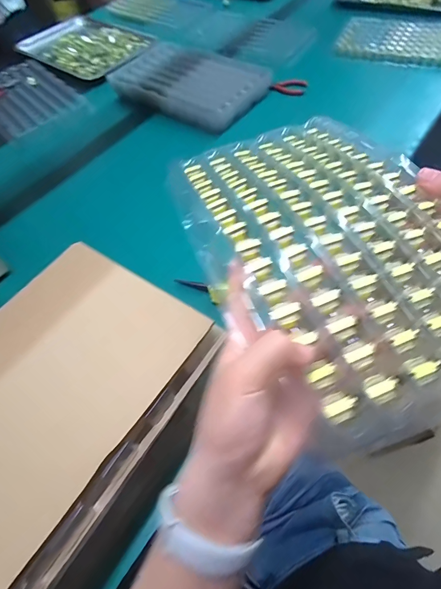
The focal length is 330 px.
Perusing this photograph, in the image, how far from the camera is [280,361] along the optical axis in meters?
0.194

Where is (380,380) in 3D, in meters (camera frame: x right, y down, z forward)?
(0.102, 0.055, 0.212)

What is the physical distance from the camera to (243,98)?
0.735 meters

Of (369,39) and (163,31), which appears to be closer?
(369,39)

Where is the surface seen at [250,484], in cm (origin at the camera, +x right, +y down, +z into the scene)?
(1.7, 11.1, 19.5)

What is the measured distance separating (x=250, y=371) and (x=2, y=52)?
59.45 inches

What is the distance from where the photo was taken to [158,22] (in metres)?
1.019

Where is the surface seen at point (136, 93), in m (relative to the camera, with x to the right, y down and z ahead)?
(-0.196, -0.472, 0.780)

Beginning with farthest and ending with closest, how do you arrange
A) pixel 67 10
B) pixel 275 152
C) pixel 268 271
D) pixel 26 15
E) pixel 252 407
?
pixel 67 10
pixel 26 15
pixel 275 152
pixel 268 271
pixel 252 407

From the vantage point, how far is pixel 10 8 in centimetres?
111.4

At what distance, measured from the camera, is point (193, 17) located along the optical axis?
104.5cm

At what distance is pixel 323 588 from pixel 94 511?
32.3cm

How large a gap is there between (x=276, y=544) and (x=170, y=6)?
4.748 ft

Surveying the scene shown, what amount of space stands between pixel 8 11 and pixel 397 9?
1230mm

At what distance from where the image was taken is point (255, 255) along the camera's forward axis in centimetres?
26.8

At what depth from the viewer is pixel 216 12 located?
1055 mm

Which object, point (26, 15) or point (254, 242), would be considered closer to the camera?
point (254, 242)

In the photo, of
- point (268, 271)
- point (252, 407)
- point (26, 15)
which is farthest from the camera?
point (26, 15)

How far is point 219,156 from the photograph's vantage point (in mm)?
382

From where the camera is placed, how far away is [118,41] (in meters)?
0.959

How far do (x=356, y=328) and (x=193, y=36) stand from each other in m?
1.055

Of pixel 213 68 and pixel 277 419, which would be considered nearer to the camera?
pixel 277 419

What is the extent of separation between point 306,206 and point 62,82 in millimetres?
882
